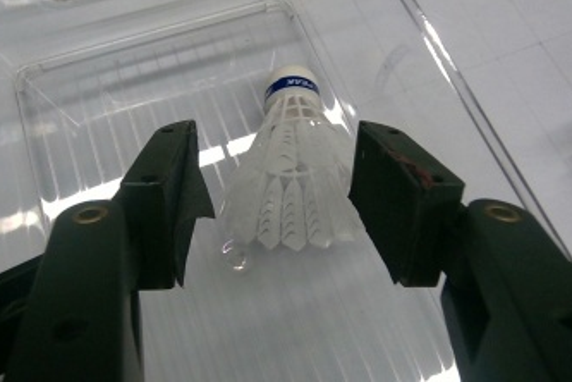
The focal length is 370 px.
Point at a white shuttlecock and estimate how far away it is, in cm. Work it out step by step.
Location: (310, 205)
Edges: (275, 71), (294, 249)
Apparent span = sqrt((294 - 275)^2 + (249 - 71)^2) = 179 px
Physical span: about 8.0 cm
Distance = focal length * physical span / apparent span = 370 * 8.0 / 179 = 16.5 cm
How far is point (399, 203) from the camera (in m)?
0.088
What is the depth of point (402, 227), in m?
0.088
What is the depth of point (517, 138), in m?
0.193
